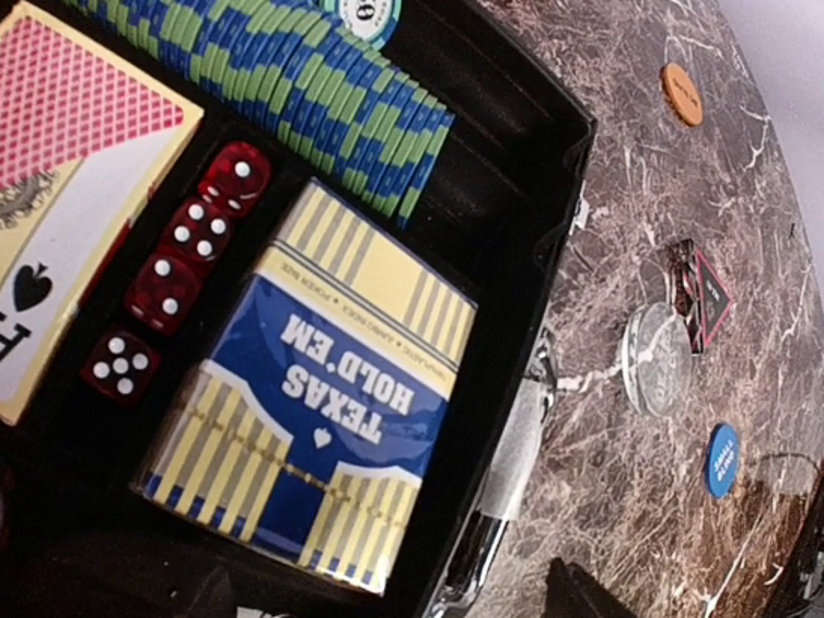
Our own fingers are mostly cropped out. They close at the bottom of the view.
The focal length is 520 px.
1. Sighting down the gripper, is the blue-yellow card deck at (x=294, y=448) within 0.4 inches of that line? True or false?
false
2. How much distance separates the camera from the blue-yellow card deck at (x=294, y=448)? Report lengths in inches. A rough figure will do. Answer in a sentence.
Seen from the camera, the blue-yellow card deck at (x=294, y=448) lies at a depth of 5 inches.
